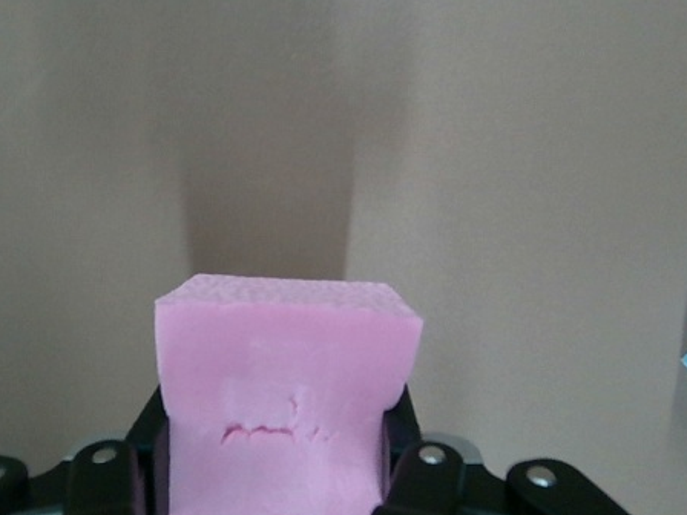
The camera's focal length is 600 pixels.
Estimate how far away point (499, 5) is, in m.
0.236
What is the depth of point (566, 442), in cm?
26.6
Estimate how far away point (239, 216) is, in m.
0.248
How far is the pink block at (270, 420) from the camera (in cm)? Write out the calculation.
Physical size ≈ 4.9 cm
Edge pixels: (170, 418), (381, 423)
Size in the image = √((381 − 170)² + (423 − 418)²) = 211 px
Depth = focal length × physical size / size in the image = 600 × 4.9 / 211 = 13.9 cm
